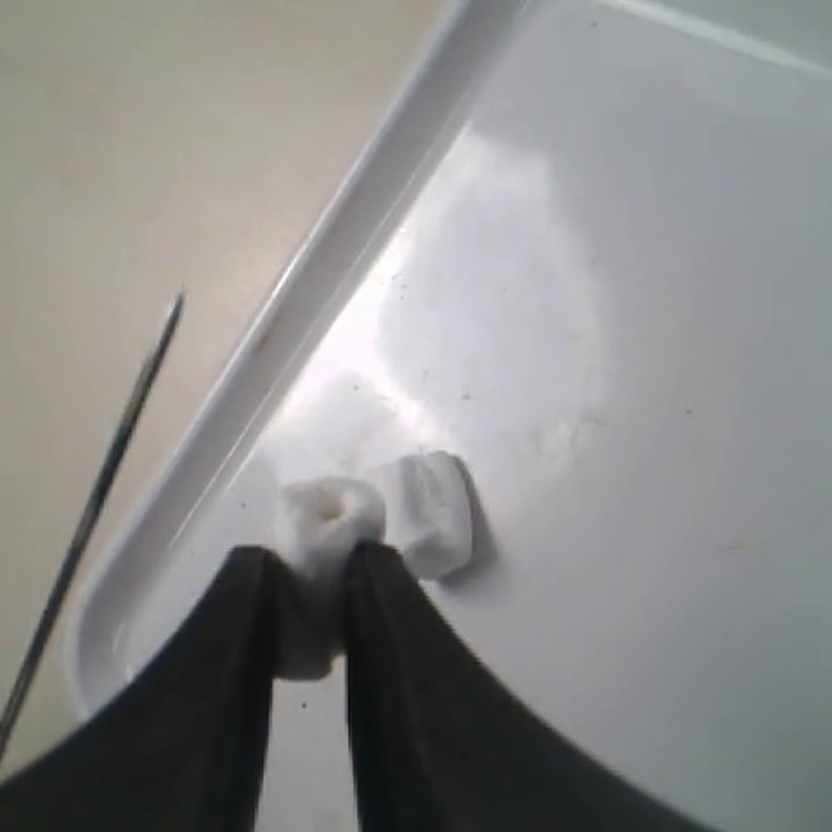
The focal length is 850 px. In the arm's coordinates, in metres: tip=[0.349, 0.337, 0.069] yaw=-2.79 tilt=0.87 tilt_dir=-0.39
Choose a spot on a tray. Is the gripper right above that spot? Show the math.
Tray: at (585, 278)
Spot straight below the gripper: (314, 606)
Error right in the image: about 0.007 m
Error up in the image: about 0.067 m
Image right, in the arm's axes = (cos(yaw), sin(yaw)) = (cos(-2.79), sin(-2.79)) = (-0.939, -0.344)
Image up, in the arm's axes = (-sin(yaw), cos(yaw)) = (0.344, -0.939)
Move = error right * image right + error up * image up = 0.007 * (-0.939, -0.344) + 0.067 * (0.344, -0.939) = (0.016, -0.065) m
Goal = tip + move = (0.349, 0.337) + (0.016, -0.065) = (0.365, 0.272) m
Length of the move = sqrt(0.016^2 + (-0.065)^2) = 0.067 m
Lined up (within 0.02 m)? 0.067 >= 0.02, so no
